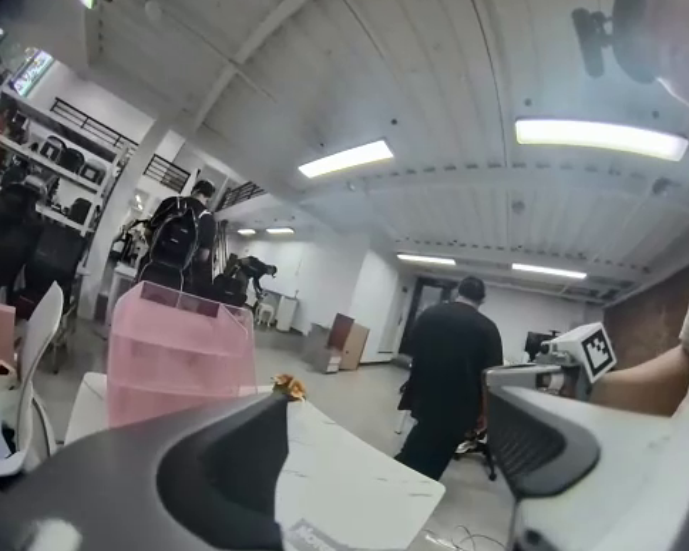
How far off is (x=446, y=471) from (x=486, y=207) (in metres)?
2.975

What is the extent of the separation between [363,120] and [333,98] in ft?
1.162

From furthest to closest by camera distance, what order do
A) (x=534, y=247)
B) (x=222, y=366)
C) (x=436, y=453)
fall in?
(x=534, y=247) → (x=436, y=453) → (x=222, y=366)

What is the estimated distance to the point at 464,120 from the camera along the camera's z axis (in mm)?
1426

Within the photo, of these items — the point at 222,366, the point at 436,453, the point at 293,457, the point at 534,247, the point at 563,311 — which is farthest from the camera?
the point at 563,311

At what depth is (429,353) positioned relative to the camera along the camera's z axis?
3.222ft

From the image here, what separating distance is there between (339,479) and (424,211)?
10.827 ft

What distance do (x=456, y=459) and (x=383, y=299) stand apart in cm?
347.9

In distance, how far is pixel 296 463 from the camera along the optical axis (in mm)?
398

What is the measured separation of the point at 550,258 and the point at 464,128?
2761 millimetres

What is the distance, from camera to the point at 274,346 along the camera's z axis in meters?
3.983

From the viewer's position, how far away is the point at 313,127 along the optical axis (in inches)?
87.04

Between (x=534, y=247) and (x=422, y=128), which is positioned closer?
(x=422, y=128)

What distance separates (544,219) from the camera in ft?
6.448

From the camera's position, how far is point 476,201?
7.665ft

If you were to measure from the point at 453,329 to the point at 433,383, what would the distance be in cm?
29.5

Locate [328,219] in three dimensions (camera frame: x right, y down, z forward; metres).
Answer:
(-0.347, -1.132, 4.376)

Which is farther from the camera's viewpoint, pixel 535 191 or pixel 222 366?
pixel 535 191

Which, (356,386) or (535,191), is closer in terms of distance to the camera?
(535,191)

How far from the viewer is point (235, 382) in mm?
365

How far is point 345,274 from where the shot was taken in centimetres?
428.5

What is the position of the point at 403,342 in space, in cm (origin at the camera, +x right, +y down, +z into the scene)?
(150.5, 175.2, 525.3)

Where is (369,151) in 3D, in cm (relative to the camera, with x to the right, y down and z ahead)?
(18.6, -109.7, 175.7)
